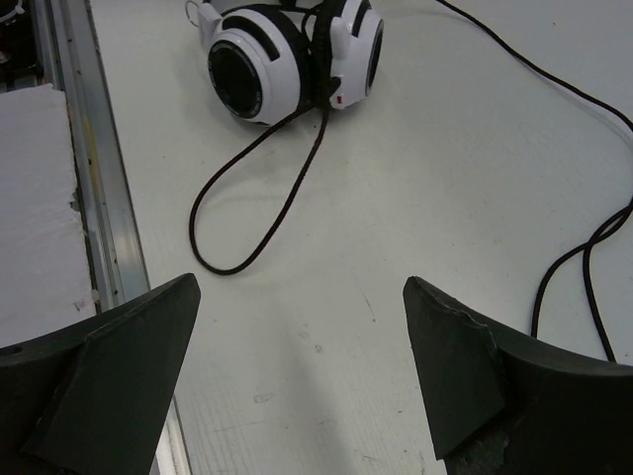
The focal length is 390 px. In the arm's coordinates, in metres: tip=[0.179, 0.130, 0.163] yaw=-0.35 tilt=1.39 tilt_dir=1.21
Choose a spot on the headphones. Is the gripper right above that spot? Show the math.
Headphones: pixel (288, 59)
Spot straight below the gripper: (296, 365)
Error right in the picture ≈ -0.015 m
Error up in the picture ≈ 0.220 m
Picture right, in the arm's axes = (cos(yaw), sin(yaw)) = (cos(-0.35), sin(-0.35)) = (0.939, -0.343)
Picture up, in the arm's axes = (-sin(yaw), cos(yaw)) = (0.343, 0.939)
Move = error right × picture right + error up × picture up = -0.015 × (0.939, -0.343) + 0.220 × (0.343, 0.939) = (0.061, 0.212) m
Goal = tip + move = (0.179, 0.130) + (0.061, 0.212) = (0.240, 0.342) m
Distance to move = √(0.061² + 0.212²) = 0.221 m
Lined up (within 0.02 m)? 0.221 ≥ 0.02, so no
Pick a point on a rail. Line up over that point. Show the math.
Rail: pixel (100, 178)
Spot straight below the gripper: (296, 365)
Error right in the picture ≈ -0.187 m
Error up in the picture ≈ 0.164 m
Picture right, in the arm's axes = (cos(yaw), sin(yaw)) = (cos(-0.35), sin(-0.35)) = (0.939, -0.343)
Picture up, in the arm's axes = (-sin(yaw), cos(yaw)) = (0.343, 0.939)
Move = error right × picture right + error up × picture up = -0.187 × (0.939, -0.343) + 0.164 × (0.343, 0.939) = (-0.119, 0.218) m
Goal = tip + move = (0.179, 0.130) + (-0.119, 0.218) = (0.060, 0.348) m
Distance to move = √((-0.119)² + 0.218²) = 0.248 m
Lined up already (within 0.02 m)? 0.248 ≥ 0.02, so no
